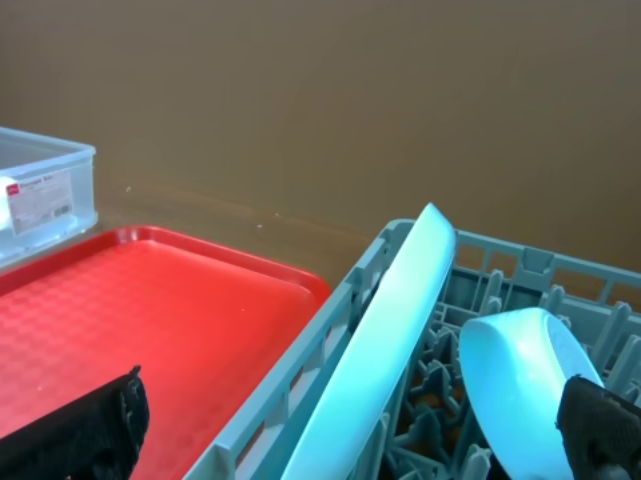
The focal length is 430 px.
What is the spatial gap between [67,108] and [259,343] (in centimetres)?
63.1

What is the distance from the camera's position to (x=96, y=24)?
69.4 cm

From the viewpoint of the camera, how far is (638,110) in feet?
1.499

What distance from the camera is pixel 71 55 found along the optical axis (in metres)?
0.735

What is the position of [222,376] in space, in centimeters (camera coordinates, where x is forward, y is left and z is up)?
(35.7, 7.8, -11.1)

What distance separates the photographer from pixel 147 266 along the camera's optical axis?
509 millimetres

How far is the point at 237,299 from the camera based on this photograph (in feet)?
1.508

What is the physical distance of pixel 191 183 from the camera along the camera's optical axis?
73.7cm

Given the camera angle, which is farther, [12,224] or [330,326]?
[12,224]

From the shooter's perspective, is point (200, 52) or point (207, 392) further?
point (200, 52)

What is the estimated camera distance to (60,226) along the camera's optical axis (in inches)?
21.21

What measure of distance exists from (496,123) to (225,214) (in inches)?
15.92

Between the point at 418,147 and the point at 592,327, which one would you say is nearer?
the point at 592,327

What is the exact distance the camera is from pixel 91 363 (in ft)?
1.184

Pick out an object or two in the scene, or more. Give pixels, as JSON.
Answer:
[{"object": "rack", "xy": [305, 380]}]

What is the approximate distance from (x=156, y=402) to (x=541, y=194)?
19.01 inches

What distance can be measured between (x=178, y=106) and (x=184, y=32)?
4.26 inches

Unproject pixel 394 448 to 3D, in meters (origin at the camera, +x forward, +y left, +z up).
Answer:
(0.271, -0.047, -0.132)
